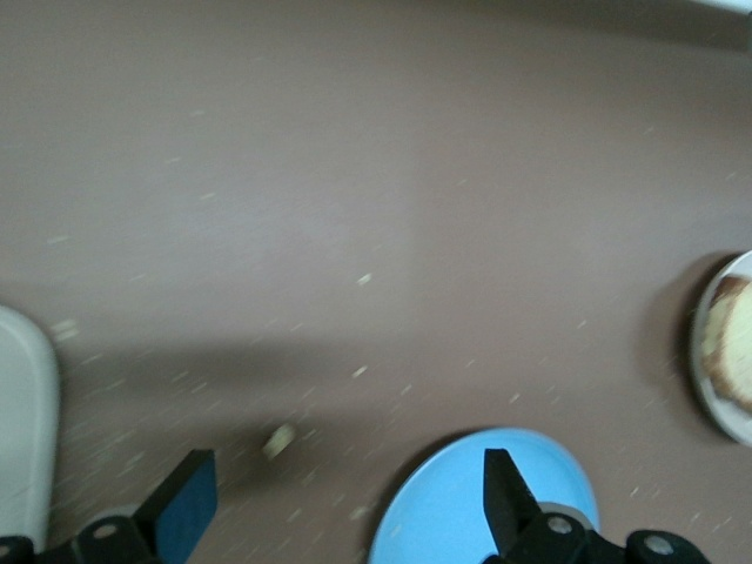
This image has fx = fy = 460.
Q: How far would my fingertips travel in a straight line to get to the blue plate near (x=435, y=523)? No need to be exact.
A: Around 24 cm, I'd say.
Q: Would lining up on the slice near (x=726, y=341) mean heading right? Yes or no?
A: Yes
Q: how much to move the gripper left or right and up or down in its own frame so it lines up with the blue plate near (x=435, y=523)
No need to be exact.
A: It's 5 cm to the right and 14 cm down.
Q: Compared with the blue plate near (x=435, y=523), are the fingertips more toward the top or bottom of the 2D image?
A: The fingertips are closer to the top edge than the blue plate near (x=435, y=523).
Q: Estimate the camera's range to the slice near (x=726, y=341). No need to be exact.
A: 39 cm or so.
